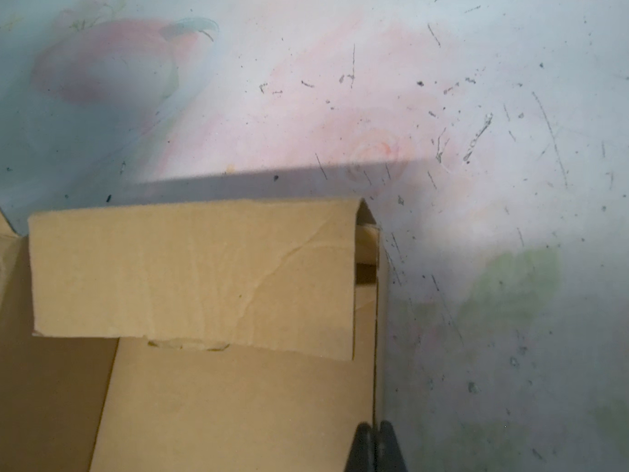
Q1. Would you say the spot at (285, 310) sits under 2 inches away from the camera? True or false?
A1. False.

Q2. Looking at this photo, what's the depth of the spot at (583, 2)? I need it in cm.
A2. 15.1

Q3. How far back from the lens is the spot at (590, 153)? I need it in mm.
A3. 127

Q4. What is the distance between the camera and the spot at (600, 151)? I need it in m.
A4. 0.125

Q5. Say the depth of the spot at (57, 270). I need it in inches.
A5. 5.8

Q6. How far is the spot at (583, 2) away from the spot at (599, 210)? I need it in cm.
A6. 11.2

